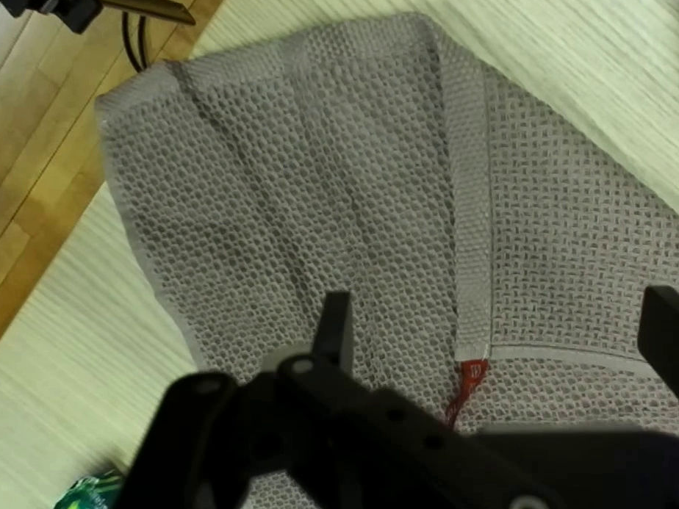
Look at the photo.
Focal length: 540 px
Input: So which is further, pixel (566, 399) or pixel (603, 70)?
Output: Pixel (566, 399).
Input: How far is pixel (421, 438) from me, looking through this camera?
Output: About 0.083 metres.
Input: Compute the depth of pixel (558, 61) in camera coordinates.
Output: About 0.219 metres.
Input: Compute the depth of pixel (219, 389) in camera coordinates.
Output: About 0.108 metres.
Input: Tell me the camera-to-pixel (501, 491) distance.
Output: About 0.070 metres.
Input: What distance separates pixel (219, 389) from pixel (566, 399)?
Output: About 0.205 metres.
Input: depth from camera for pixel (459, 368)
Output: About 0.269 metres.
